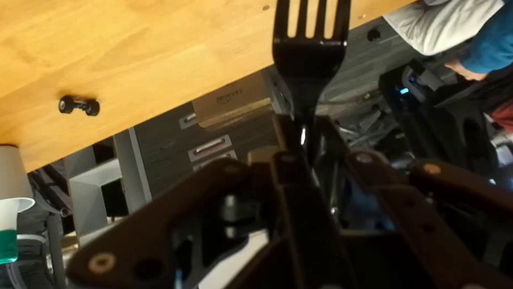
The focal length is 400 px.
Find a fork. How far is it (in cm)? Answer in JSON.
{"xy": [309, 57], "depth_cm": 15.9}
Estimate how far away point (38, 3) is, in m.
0.353
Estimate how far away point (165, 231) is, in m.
0.092
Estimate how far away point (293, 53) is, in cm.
15.8
